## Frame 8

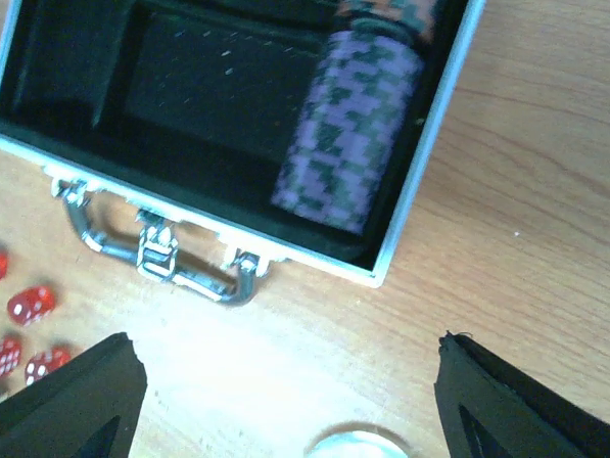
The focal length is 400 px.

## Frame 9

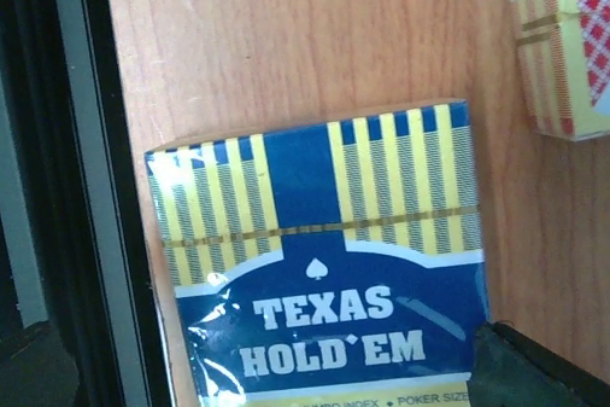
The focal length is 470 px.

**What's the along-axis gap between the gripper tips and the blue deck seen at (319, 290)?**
0.7 cm.

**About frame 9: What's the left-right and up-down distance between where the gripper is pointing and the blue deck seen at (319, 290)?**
Right by 1.0 cm, up by 0.8 cm.

